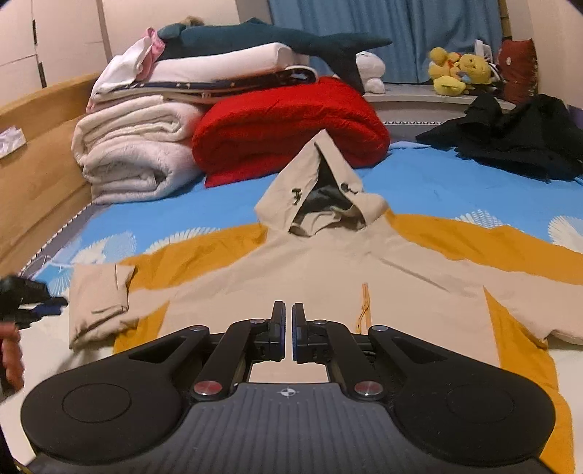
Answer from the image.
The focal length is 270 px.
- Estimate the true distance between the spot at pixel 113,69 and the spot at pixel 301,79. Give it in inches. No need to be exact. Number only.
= 29
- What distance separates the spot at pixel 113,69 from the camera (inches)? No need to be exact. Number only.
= 28
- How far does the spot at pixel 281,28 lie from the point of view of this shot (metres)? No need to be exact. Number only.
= 0.72
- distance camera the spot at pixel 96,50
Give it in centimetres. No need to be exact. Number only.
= 95
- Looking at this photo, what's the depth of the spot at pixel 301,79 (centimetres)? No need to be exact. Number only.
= 72
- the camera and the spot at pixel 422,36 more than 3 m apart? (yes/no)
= no
